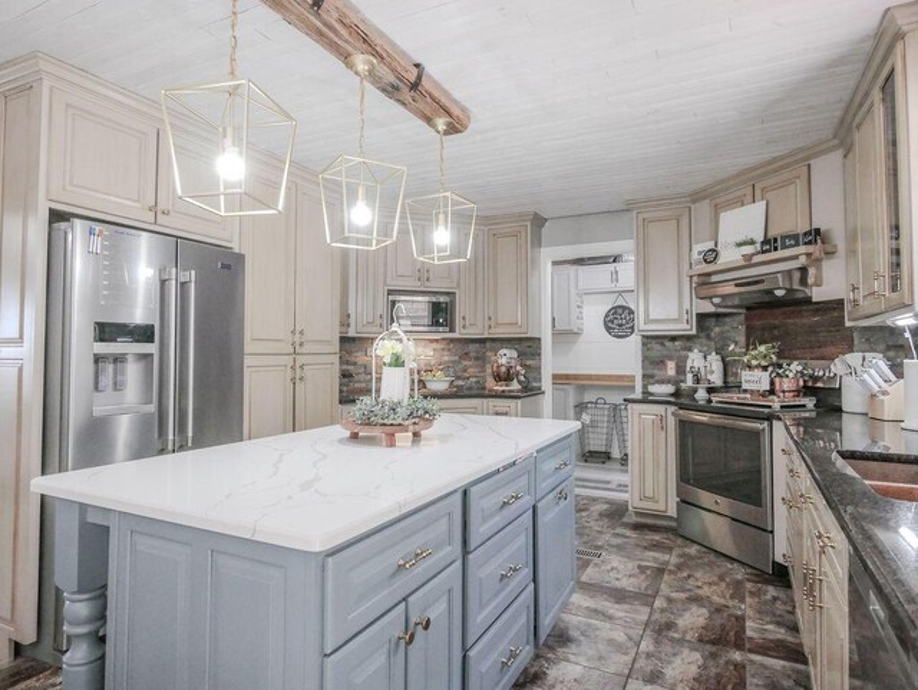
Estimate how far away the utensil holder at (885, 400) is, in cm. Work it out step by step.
Edges: (898, 379), (898, 422)
Actual span ≈ 19.7 cm
Apparent span = 422 − 379 = 43 px
Focal length ≈ 550 px
Distance = focal length × actual span / apparent span = 550 × 19.7 / 43 = 252.0 cm
